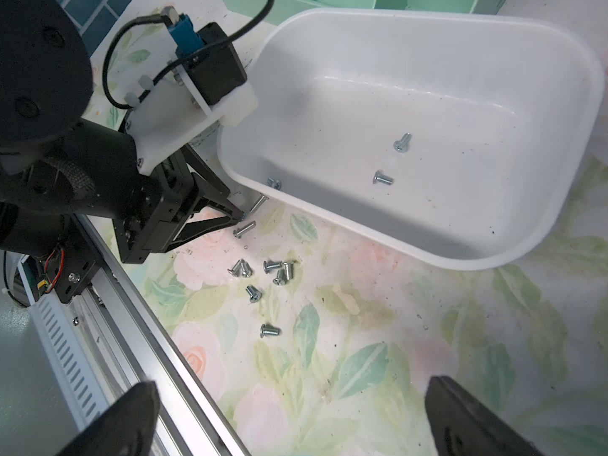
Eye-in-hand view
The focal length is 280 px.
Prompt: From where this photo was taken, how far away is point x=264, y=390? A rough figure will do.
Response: Estimated at 25 centimeters.

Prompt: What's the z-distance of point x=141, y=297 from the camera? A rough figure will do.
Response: Roughly 31 centimeters from the viewpoint.

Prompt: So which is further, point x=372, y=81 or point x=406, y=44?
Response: Point x=372, y=81, it's more distant.

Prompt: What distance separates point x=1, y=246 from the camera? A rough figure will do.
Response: 31 centimeters, roughly.

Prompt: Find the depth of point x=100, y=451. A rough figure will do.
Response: Looks like 6 centimeters.

